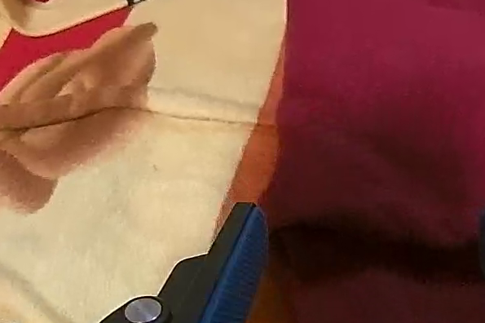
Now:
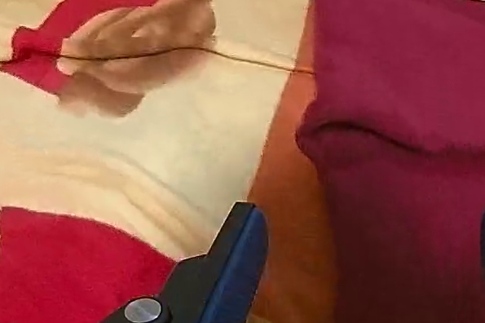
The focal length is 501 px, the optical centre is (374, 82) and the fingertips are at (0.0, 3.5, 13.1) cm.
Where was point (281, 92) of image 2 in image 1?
[237, 163]
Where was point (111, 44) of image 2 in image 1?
[30, 110]
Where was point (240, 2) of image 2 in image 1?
[192, 32]
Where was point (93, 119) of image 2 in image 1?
[4, 214]
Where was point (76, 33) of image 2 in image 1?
out of view
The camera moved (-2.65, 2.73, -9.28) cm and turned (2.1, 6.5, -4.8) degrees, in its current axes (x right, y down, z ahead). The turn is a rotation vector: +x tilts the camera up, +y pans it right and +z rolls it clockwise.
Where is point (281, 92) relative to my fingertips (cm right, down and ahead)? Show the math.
Same point in image 1: (237, 163)
Lens distortion: small
With the camera's turn undone = (237, 163) rotated by (-2.1, -6.5, 4.8) degrees = (165, 171)
Parallax in x = 165 - 281 = -116 px
Pixels from centre = 165 - 374 = -209 px
Depth = (focal length · move right - pixels from centre · move ahead) / parallax = (501 · (-2.65) - (-209) · (-9.28)) / (-116) = (-1327.65 - 1939.52) / (-116) = -3267.17 / (-116) = 28.2 cm
Right of the camera = (x - centre x) · depth / focal length = (281 - 374) · 28.2 / 501 = -5.2 cm
Down from the camera = (y - centre y) · depth / focal length = (92 - 82) · 28.2 / 501 = 0.6 cm
From the fingertips = (right, down, depth) - fingertips = (-5.2, 0.6, 28.2) - (0.0, 3.5, 13.1) = (-5.2, -2.9, 15.1) cm
Between the fingers? no
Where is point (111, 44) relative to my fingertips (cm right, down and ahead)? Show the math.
Same point in image 1: (30, 110)
Lens distortion: too large to triangulate
Depth by eye ≈ 26.9 cm
Right of the camera ≈ -15.7 cm
Down from the camera ≈ -2.3 cm
From the fingertips = (right, down, depth) - fingertips = (-15.7, -2.3, 26.9) - (0.0, 3.5, 13.1) = (-15.7, -5.8, 13.8) cm
Between the fingers? no
